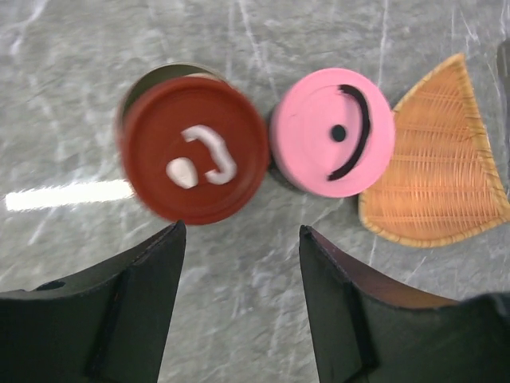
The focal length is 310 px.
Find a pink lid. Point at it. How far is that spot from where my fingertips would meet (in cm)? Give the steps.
Where the fingertips would meet: at (241, 230), depth ≈ 14.9 cm
Pink lid: at (331, 124), depth ≈ 29.5 cm
Forward = object depth − fingertip depth = 29.5 − 14.9 = 14.6 cm
Right of the fingertips ≈ 8.0 cm
Down from the fingertips ≈ -8.3 cm
Straight-line distance = √(forward² + right² + down²) = √(14.6² + 8.0² + (-8.3)²) = 18.6 cm
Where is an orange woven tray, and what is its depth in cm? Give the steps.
Position in the image: (438, 195)
Edge pixels: (400, 100), (445, 244)
Apparent span = √((445 − 400)² + (244 − 100)²) = 151 px
True span ≈ 19.0 cm
Distance from the camera = focal length × true span / apparent span = 310 × 19.0 / 151 = 39.0 cm
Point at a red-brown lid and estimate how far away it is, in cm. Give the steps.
Position in the image: (192, 123)
Edge pixels: (121, 151), (268, 151)
Apparent span = 268 − 121 = 147 px
True span ≈ 11.2 cm
Distance from the camera = focal length × true span / apparent span = 310 × 11.2 / 147 = 23.6 cm
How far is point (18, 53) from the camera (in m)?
0.290
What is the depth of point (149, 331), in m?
0.102
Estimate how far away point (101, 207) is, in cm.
30.8
